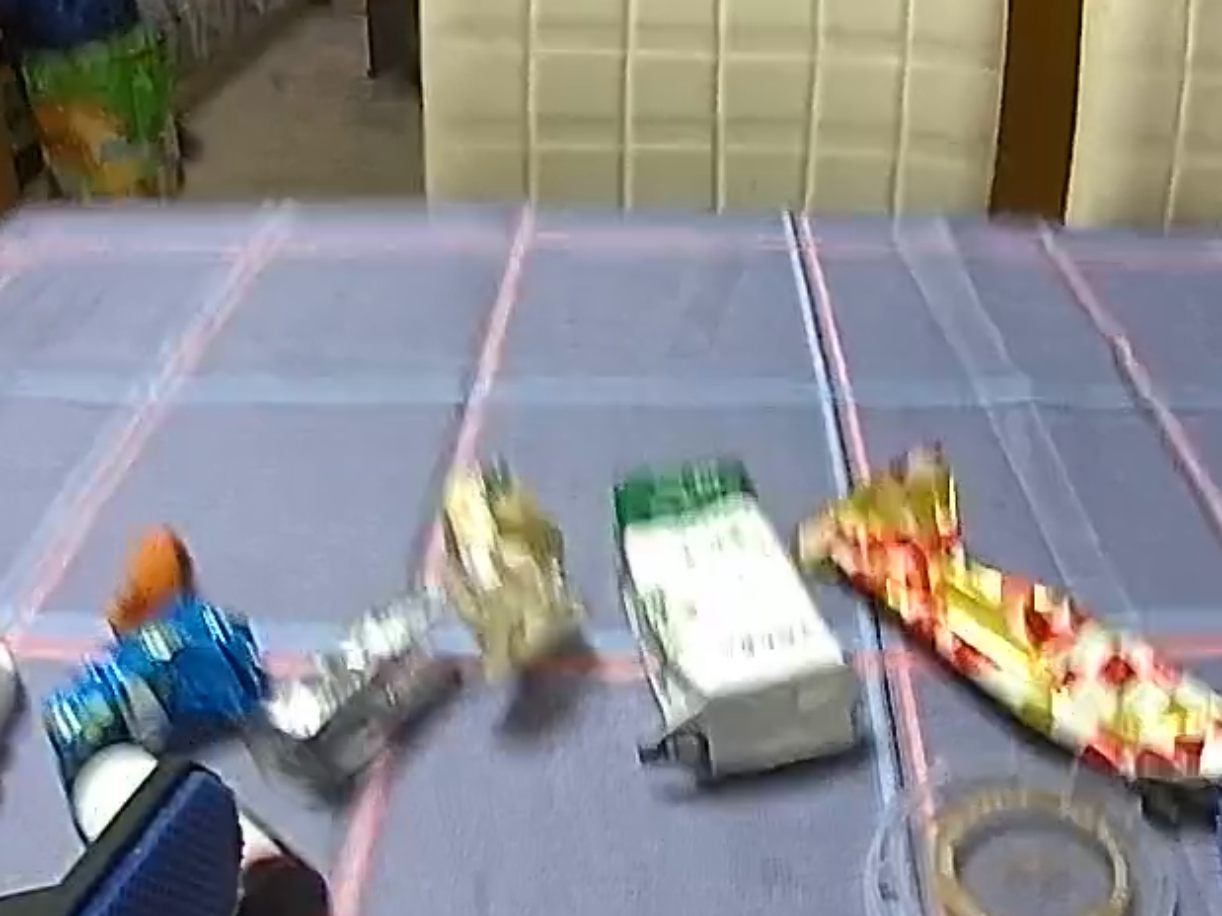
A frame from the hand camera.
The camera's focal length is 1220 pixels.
- Pretend the robot grabs the red-yellow wrapper and brings it to the carton at <739, 622>. Does the gripper carry it left or right in the frame?
- Left.
- Is the carton at <739, 622> narrow enough for a parallel gripper with a 4 cm stroke?
- Nope.
